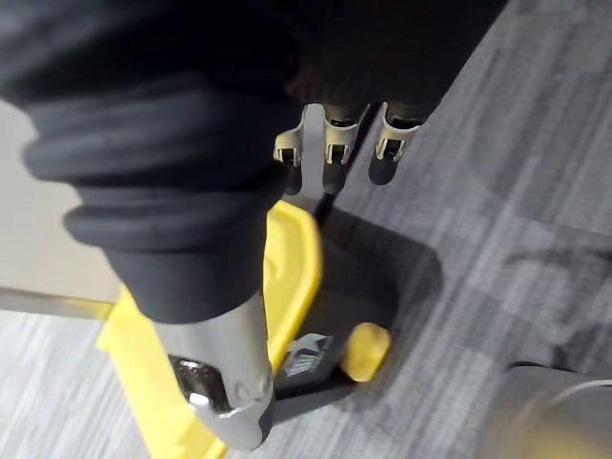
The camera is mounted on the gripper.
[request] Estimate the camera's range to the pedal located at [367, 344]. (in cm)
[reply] 56.9 centimeters
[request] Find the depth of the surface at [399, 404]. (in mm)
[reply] 549 millimeters
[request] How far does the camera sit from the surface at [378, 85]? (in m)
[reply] 0.079 meters
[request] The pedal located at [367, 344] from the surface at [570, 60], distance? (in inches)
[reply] 26.3 inches
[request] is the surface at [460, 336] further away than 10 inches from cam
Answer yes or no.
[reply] yes
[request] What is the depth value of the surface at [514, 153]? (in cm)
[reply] 55.4 centimeters
